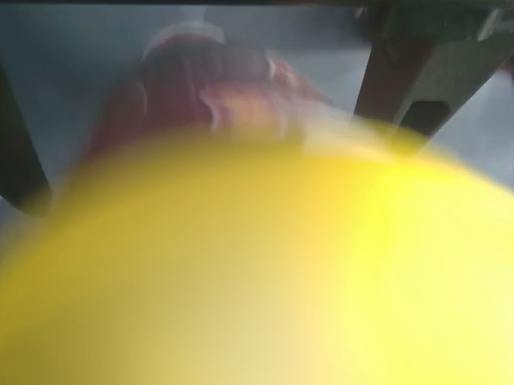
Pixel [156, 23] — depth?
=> 196 mm
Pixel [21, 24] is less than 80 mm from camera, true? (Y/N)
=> N
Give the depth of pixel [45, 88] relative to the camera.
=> 204 mm
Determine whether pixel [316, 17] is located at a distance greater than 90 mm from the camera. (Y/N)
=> Y
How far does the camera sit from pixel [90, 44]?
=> 197 mm
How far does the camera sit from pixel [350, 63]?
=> 226 mm
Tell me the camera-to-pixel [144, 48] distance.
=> 202 mm
